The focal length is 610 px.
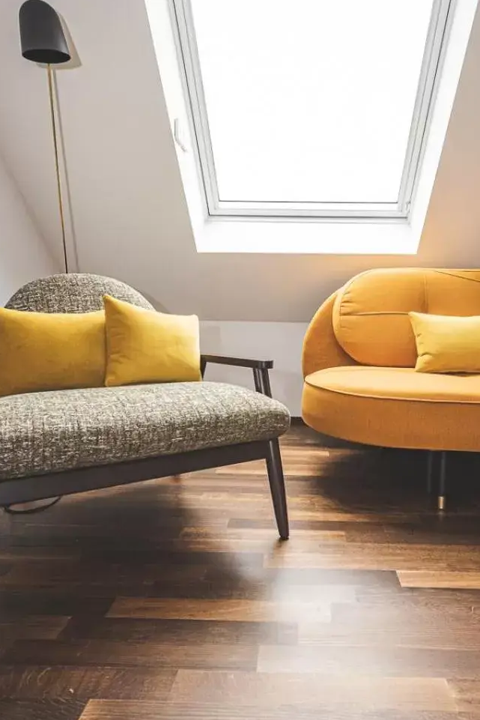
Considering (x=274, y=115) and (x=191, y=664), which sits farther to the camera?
(x=274, y=115)

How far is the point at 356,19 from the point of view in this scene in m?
2.90

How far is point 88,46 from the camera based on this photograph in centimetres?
262

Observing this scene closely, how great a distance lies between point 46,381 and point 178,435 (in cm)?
59

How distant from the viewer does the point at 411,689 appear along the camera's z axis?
1.24 metres

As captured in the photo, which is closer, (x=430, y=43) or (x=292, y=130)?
(x=430, y=43)

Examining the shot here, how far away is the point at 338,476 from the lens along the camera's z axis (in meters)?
2.71

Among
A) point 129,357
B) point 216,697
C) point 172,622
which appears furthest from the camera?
point 129,357

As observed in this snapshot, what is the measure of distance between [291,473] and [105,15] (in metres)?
2.06

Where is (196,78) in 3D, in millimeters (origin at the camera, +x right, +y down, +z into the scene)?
(-206, -1386, 3050)

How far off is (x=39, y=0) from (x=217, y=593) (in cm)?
225

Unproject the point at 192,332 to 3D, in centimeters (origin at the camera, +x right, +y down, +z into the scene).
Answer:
(-18, -11, 238)

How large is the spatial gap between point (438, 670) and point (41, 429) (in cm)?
112

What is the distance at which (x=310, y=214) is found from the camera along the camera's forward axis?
11.4ft

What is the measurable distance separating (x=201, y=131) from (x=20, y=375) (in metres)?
1.80

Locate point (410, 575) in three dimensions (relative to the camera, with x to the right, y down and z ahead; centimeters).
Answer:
(50, 63, 174)

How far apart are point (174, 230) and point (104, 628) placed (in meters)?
2.18

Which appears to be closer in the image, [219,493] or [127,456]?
[127,456]

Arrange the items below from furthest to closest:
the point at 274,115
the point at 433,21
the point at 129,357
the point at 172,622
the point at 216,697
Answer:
the point at 274,115
the point at 433,21
the point at 129,357
the point at 172,622
the point at 216,697

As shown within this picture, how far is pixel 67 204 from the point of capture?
10.6 feet

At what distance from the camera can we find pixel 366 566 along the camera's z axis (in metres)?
1.81

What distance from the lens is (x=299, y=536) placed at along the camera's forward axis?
2.04m

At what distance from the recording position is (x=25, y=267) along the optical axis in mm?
3269
